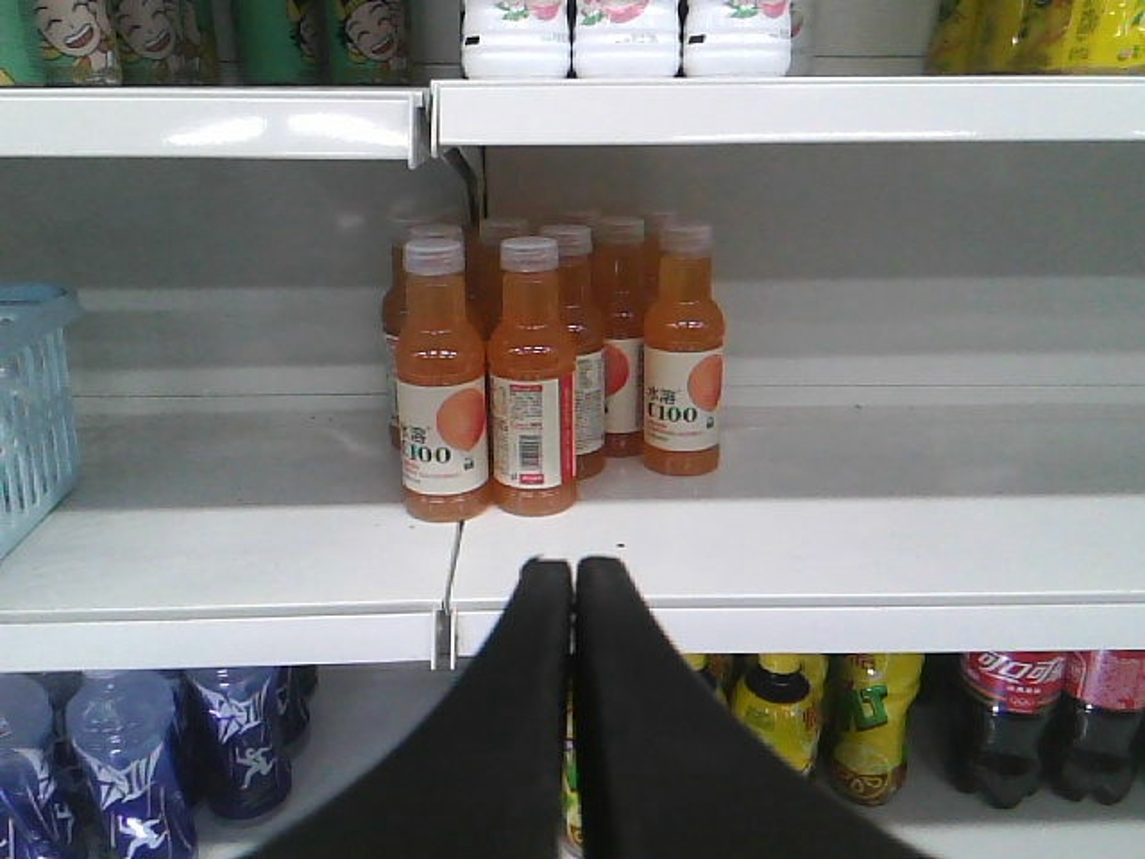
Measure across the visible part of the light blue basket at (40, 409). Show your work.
Real size ≈ 17.2 cm
Edge pixels: (40, 285), (40, 519)
Size in pixels = 519 - 285 = 234 px
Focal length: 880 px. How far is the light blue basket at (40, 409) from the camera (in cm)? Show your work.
Depth = focal length · real size / size in pixels = 880 · 17.2 / 234 = 64.7 cm
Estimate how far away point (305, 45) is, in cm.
69.9
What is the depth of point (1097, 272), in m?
0.83
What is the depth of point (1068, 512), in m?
0.65
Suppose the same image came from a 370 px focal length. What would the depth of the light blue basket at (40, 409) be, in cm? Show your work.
Depth = focal length · real size / size in pixels = 370 · 17.2 / 234 = 27.2 cm
